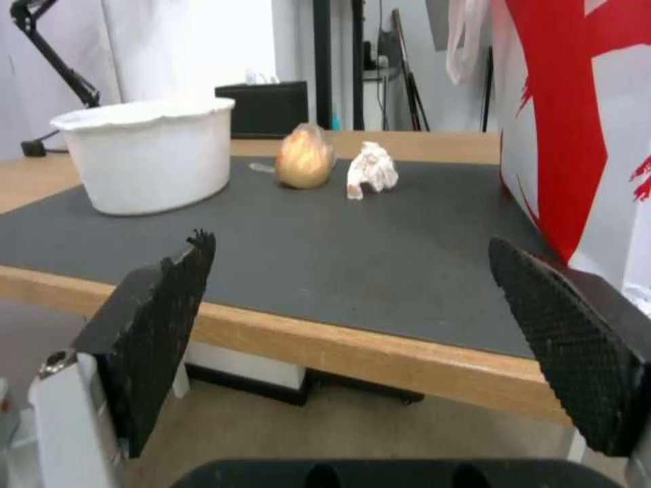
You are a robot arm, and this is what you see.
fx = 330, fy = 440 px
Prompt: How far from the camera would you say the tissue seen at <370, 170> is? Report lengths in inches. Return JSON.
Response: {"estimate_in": 18.0}

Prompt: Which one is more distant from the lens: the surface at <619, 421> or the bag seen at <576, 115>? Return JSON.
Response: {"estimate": "bag seen at <576, 115>"}

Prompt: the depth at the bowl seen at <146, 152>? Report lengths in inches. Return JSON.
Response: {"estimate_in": 15.7}

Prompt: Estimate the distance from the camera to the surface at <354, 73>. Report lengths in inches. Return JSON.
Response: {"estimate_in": 61.6}

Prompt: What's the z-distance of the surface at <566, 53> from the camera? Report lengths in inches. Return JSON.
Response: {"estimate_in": 8.6}

